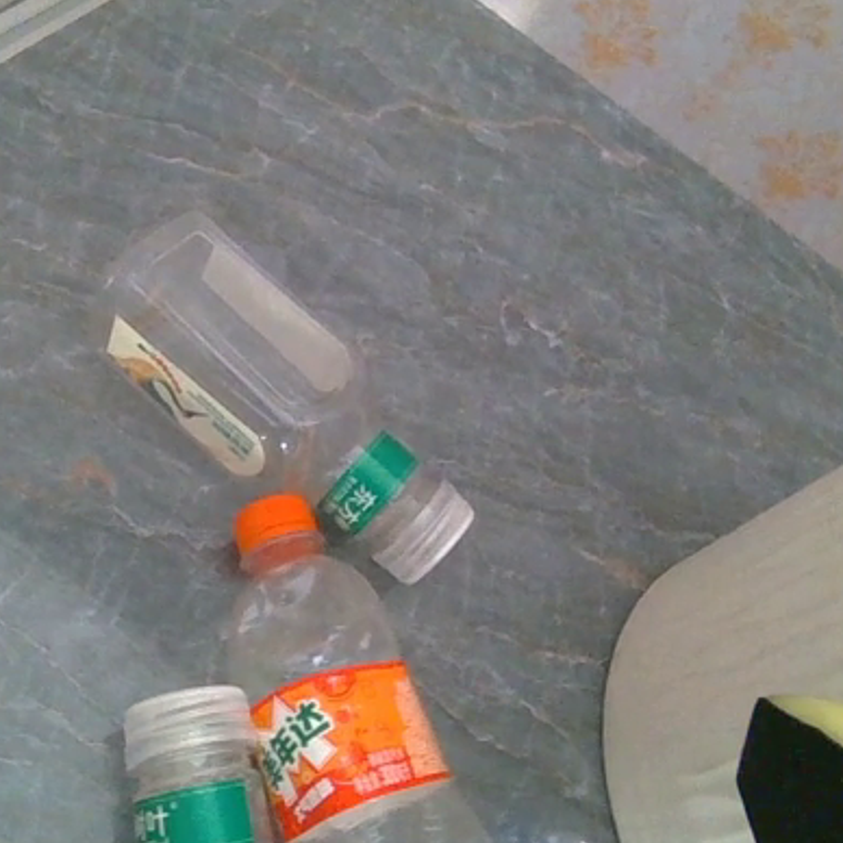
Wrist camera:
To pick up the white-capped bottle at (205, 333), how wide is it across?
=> I'd estimate 6.6 cm.
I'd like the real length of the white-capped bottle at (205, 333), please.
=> Around 16.1 cm, longest side.
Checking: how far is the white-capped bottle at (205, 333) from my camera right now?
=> Estimated at 31.3 cm.
